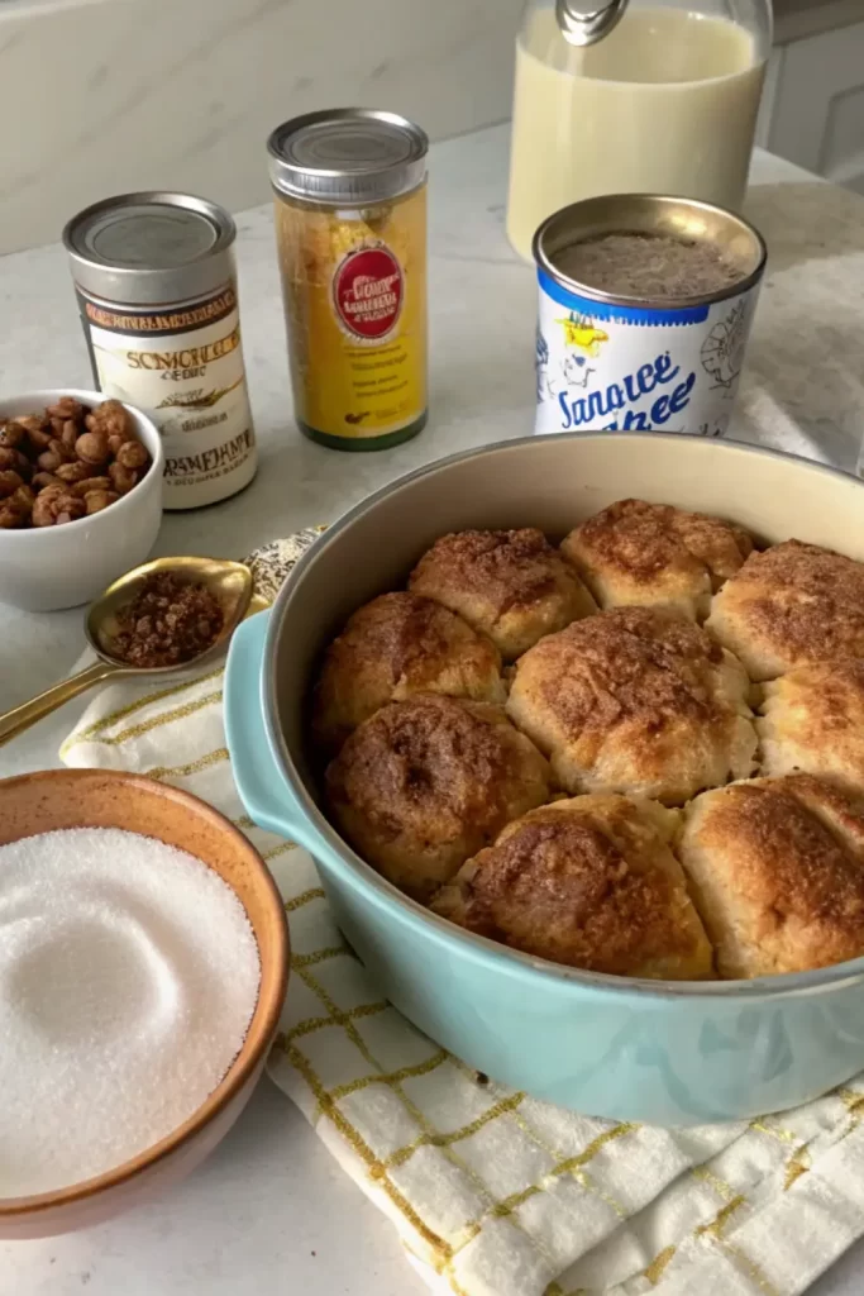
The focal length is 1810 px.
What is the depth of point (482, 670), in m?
0.655
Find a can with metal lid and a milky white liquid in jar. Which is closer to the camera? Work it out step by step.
Can with metal lid: pixel (353, 272), depth ≈ 76.9 cm
Milky white liquid in jar: pixel (631, 113), depth ≈ 87.4 cm
Comparison: 76.9 < 87.4
Answer: can with metal lid
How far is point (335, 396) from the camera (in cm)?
82.1
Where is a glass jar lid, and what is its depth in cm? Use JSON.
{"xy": [347, 156], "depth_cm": 76.0}
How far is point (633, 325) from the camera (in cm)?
72.9
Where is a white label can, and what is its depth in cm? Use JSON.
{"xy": [170, 333], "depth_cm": 74.3}
